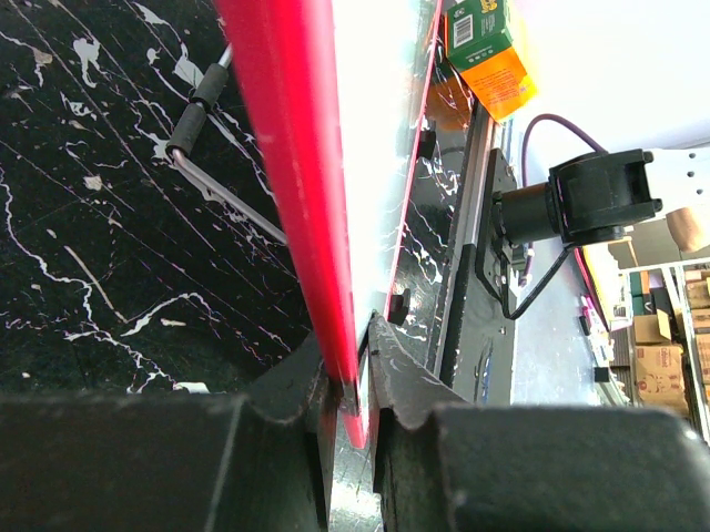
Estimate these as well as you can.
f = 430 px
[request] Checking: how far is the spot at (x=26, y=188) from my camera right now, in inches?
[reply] Close to 5.9 in.
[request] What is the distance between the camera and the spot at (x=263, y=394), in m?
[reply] 0.083 m, roughly.
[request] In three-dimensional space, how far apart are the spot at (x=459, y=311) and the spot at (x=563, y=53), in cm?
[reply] Just about 49.1 cm.
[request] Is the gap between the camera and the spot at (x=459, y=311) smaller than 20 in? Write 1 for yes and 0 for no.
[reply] 1
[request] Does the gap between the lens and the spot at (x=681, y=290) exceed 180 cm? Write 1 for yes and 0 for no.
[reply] 1
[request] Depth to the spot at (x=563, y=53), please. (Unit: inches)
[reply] Around 25.3 in.
